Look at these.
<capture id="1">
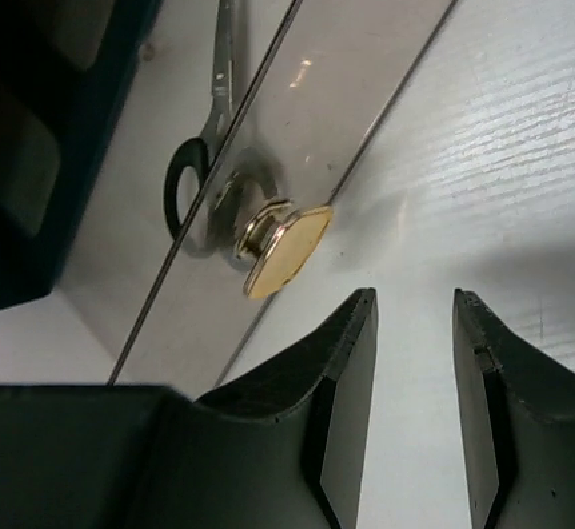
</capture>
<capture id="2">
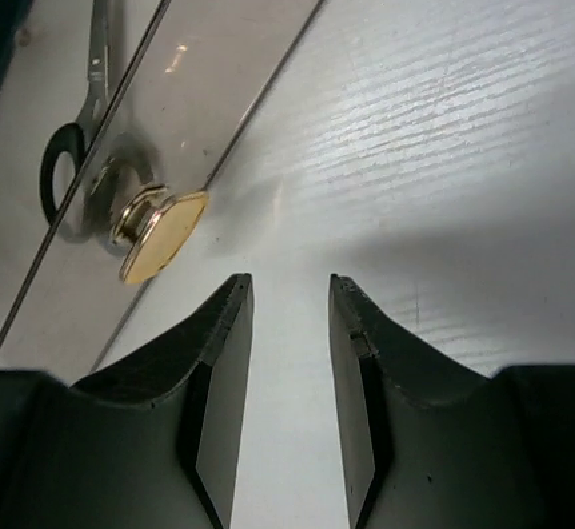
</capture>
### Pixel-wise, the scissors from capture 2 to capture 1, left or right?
Right.

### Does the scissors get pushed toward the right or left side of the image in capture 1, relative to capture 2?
Right.

